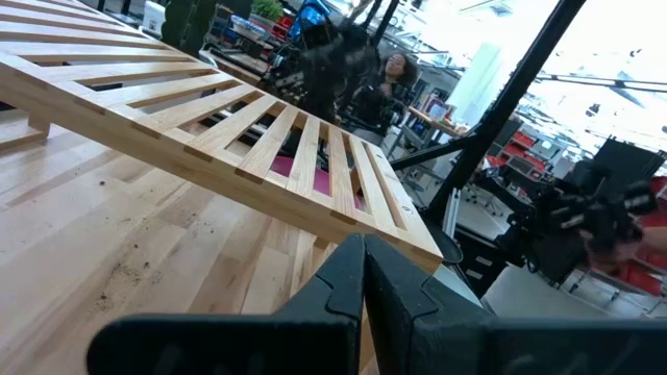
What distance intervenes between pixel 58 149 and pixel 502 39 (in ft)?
17.88

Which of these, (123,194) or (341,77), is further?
(341,77)

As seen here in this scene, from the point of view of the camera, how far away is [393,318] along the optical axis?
0.232 feet

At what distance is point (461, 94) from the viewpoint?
491.3 cm

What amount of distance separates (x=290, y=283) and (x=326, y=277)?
0.35 meters

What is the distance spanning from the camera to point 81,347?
0.24 meters

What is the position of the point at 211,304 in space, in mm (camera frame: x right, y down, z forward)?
(-121, 111, 326)

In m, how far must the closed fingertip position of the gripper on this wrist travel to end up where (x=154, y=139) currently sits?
0.13

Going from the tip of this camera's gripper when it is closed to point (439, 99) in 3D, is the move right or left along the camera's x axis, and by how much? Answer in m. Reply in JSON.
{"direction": "right", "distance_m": 1.507}

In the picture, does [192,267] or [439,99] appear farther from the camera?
[439,99]

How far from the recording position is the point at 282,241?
1.605 ft

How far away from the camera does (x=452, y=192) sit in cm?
86.6

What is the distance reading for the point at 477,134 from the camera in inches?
30.10

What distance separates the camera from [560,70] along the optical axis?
4.69m

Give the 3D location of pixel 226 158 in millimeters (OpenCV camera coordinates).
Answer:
(-60, -17, 186)

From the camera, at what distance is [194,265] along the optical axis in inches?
14.25

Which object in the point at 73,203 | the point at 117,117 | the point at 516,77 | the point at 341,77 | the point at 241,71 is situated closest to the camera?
the point at 117,117

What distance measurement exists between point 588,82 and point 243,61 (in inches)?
188.42

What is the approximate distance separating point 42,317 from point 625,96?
19.025 ft

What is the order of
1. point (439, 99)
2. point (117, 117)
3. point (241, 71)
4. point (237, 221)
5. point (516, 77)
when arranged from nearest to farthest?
1. point (117, 117)
2. point (237, 221)
3. point (516, 77)
4. point (241, 71)
5. point (439, 99)

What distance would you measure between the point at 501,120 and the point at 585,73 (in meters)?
5.05

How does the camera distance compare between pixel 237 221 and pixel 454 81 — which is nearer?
pixel 237 221

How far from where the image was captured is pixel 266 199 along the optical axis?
189 millimetres

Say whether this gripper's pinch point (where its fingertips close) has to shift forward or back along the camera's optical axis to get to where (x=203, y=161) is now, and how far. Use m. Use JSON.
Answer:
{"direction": "forward", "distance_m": 0.070}

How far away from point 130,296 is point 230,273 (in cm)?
10.5

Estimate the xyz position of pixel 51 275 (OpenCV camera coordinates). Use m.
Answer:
(-0.234, 0.070, 0.274)

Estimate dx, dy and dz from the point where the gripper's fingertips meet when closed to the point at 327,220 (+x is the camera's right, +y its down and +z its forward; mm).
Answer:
(-15, -2, 85)
